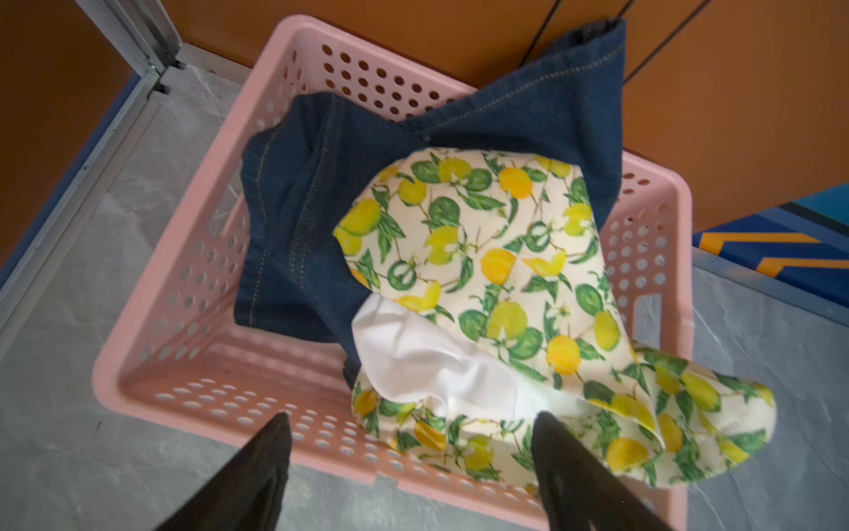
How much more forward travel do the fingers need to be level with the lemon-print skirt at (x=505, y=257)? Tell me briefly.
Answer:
I'd say 105mm.
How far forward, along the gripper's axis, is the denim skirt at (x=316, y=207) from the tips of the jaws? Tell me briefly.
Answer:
130mm forward.
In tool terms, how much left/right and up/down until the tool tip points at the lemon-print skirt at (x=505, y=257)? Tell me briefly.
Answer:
You'd go 60mm to the right and 6mm up.
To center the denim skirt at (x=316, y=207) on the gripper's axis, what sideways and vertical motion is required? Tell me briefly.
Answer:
It's 62mm to the left and 29mm up.
